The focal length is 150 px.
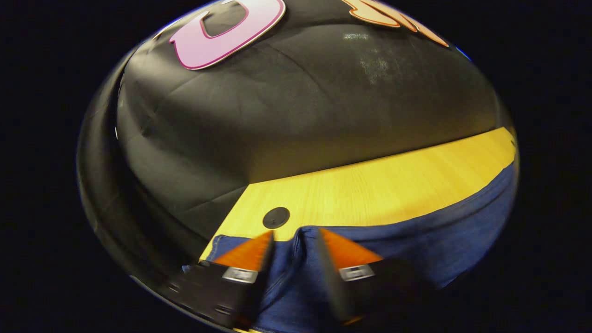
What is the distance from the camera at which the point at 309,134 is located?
271mm

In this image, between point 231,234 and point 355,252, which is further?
point 231,234

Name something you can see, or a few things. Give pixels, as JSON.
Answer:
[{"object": "jeans", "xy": [416, 241]}]

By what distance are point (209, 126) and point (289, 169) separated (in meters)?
0.215

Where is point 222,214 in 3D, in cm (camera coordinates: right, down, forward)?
(-24.3, 17.9, 42.3)

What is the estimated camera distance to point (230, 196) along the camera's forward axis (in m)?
0.391

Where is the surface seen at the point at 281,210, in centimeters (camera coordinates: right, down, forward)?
(-2.5, 8.9, 25.5)

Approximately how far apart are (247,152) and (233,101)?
0.131 m

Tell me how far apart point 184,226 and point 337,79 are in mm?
702

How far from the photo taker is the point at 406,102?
0.194 meters

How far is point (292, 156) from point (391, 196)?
0.678 ft

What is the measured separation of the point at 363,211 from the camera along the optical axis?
0.190 metres

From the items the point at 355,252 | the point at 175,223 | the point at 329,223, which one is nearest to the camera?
the point at 355,252

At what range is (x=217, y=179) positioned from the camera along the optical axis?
367 millimetres

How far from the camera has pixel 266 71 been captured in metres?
0.205

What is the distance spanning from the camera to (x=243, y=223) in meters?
0.259

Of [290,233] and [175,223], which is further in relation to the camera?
[175,223]

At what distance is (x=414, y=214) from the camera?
143 mm
